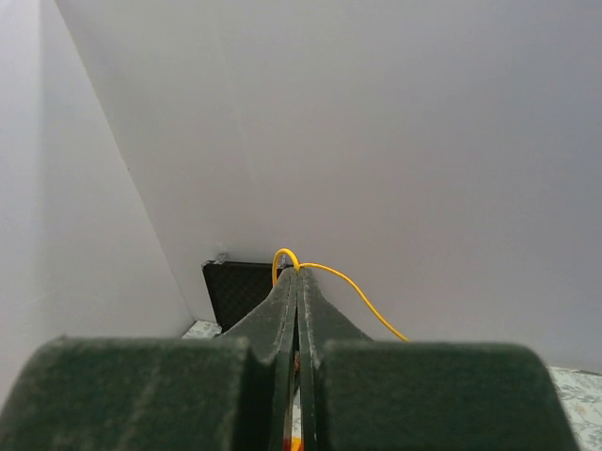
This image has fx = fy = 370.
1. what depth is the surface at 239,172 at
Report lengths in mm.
825 millimeters
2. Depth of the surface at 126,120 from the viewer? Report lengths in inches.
35 inches
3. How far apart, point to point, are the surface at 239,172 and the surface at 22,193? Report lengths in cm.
45 centimeters
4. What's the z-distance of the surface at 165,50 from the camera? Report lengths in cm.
75 centimeters
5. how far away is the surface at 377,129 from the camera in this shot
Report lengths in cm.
66 centimeters
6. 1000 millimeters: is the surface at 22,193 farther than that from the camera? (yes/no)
no
